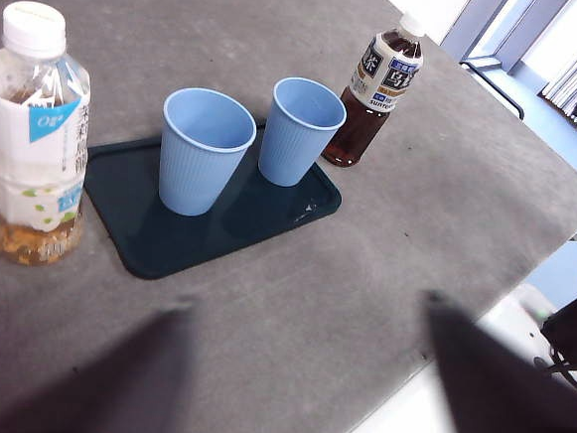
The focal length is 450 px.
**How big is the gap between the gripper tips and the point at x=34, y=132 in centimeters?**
23.3 centimetres

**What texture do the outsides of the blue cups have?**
They have fine vertical ridges running down their sides.

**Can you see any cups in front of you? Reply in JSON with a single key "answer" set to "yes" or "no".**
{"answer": "yes"}

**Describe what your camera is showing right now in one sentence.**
Two light blue cups stand on a dark tray on a grey tabletop, with a bottle of amber liquid on the left and a bottle of dark brown drink behind them on the right.

